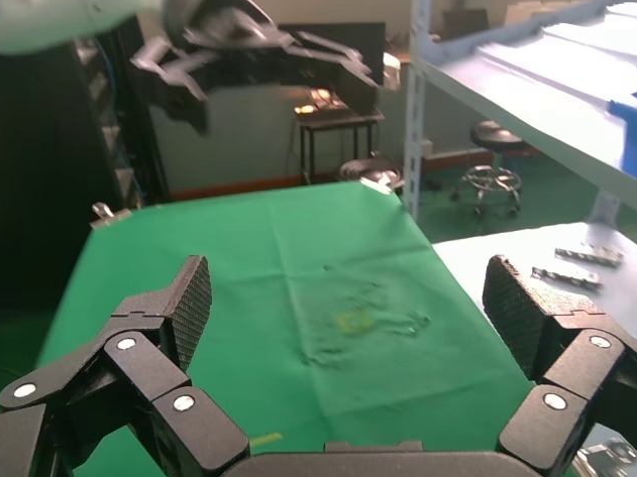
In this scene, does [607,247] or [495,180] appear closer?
[607,247]

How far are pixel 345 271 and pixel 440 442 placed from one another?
12.16 inches

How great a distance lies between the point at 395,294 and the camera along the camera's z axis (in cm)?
66.2

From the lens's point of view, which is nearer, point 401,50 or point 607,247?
point 607,247

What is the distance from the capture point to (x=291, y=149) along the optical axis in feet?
9.396

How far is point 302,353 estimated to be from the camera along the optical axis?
57.4cm

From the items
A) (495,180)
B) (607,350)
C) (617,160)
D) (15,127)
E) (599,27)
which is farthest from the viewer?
(495,180)

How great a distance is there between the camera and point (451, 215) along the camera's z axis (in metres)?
2.570

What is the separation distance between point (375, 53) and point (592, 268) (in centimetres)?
161.5

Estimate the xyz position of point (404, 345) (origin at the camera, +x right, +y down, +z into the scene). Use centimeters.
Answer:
(11.4, 14.2, 57.9)

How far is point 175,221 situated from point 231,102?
76.67 inches

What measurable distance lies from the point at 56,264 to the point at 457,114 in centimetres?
253.3

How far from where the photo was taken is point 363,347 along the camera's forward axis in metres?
0.579

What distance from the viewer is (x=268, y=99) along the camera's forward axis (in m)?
2.661

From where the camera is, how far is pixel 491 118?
50.1 cm

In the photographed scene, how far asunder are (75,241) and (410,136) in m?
1.620

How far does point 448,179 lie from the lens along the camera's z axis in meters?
2.937

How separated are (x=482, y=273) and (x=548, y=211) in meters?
2.041

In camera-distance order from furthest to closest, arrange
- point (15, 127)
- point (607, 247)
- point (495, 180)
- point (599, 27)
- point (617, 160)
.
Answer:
1. point (495, 180)
2. point (15, 127)
3. point (607, 247)
4. point (599, 27)
5. point (617, 160)

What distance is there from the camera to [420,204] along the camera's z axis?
268.3 centimetres

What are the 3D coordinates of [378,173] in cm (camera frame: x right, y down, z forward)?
(24.9, -26.9, 183.7)

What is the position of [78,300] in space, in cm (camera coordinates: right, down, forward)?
(-36.9, 9.5, 67.6)
